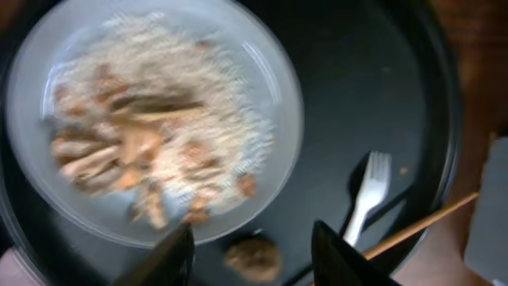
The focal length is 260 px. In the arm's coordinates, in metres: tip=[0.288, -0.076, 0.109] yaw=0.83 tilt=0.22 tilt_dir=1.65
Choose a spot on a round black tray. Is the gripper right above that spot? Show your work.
Round black tray: at (366, 48)
Where the gripper would land: (231, 147)
Offset right in the picture ≈ 0.106 m
Offset up in the picture ≈ 0.074 m
Picture right, in the arm's axes = (cos(yaw), sin(yaw)) = (cos(0.83), sin(0.83)) = (0.675, 0.738)
Picture up, in the arm's axes = (-sin(yaw), cos(yaw)) = (-0.738, 0.675)
Move = offset right · picture right + offset up · picture up = 0.106 · (0.675, 0.738) + 0.074 · (-0.738, 0.675) = (0.017, 0.128) m
New position = tip + move = (0.288, -0.076) + (0.017, 0.128) = (0.305, 0.052) m
Length of the move = √(0.017² + 0.128²) = 0.129 m
Lined up (within 0.02 m)? 0.129 ≥ 0.02, so no
